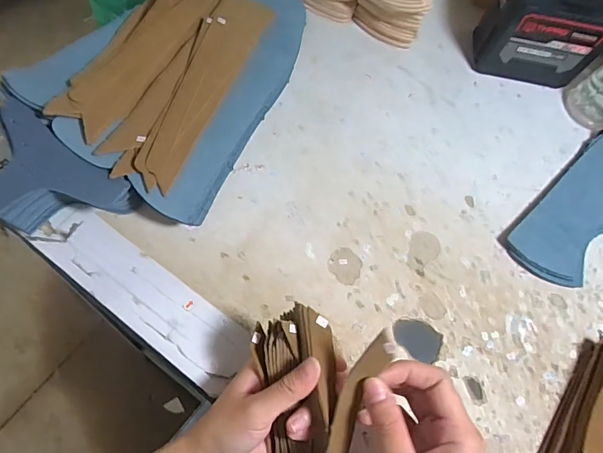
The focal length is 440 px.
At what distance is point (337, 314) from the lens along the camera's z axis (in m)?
0.389

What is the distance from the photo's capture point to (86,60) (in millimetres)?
413

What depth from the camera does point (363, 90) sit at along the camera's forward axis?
1.663 feet

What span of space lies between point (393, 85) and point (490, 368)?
0.312 meters

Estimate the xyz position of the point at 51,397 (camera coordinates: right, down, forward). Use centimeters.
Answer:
(-65.1, 44.5, 106.9)

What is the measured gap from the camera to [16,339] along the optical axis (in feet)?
3.615

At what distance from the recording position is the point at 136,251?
1.255 feet

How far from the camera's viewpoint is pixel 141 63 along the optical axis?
419 millimetres

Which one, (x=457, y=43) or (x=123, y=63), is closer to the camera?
(x=123, y=63)

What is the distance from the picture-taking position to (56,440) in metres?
1.023

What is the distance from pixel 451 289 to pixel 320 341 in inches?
6.80

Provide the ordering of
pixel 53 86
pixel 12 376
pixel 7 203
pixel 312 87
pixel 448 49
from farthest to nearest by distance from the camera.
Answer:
pixel 12 376
pixel 448 49
pixel 312 87
pixel 53 86
pixel 7 203

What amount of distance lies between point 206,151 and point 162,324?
0.157 m

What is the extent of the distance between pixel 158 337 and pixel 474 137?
383mm

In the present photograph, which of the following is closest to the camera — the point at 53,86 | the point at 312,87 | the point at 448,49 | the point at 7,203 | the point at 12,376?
the point at 7,203

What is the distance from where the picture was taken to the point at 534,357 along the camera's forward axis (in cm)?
39.7

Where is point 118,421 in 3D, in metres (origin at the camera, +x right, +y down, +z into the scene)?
(-0.488, 0.518, 1.105)

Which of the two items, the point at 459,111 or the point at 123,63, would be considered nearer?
the point at 123,63

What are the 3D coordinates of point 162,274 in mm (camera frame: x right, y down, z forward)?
(-123, 42, 375)

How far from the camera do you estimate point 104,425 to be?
1097 mm

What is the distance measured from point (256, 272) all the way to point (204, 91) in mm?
177

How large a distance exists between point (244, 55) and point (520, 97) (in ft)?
1.051

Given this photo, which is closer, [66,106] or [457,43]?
[66,106]
